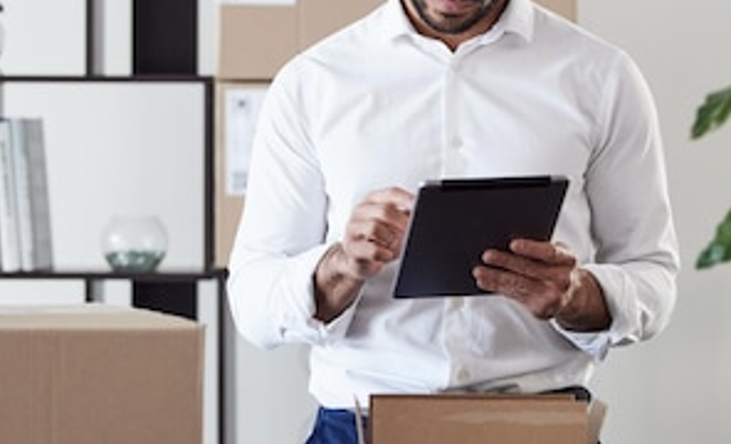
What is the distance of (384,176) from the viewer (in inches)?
87.4

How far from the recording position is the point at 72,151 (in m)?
4.02

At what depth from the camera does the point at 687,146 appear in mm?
3990

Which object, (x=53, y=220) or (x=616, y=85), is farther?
(x=53, y=220)

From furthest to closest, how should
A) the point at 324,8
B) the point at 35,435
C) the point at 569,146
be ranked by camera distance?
the point at 324,8
the point at 569,146
the point at 35,435

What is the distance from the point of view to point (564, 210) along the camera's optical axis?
2199 millimetres

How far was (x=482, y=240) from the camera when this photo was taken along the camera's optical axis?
192cm

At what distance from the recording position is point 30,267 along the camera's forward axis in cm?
366

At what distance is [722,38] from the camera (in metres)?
3.98

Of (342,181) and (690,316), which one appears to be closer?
(342,181)

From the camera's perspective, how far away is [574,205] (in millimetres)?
2216

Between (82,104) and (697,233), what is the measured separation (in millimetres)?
1316

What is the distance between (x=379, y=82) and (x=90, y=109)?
73.4 inches

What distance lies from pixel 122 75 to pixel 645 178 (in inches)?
67.1

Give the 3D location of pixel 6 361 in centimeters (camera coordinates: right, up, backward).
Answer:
(-31, -12, -165)

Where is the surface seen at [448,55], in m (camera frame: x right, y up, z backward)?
(0.10, 0.20, -2.26)

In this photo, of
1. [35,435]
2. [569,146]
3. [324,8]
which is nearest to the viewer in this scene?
[35,435]

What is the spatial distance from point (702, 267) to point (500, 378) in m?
1.46

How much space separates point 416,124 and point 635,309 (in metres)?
0.35

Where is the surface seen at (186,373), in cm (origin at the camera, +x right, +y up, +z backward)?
(-16, -13, -167)

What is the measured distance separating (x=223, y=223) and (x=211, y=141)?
16cm

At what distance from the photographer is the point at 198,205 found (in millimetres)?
4020

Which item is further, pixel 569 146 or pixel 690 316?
pixel 690 316
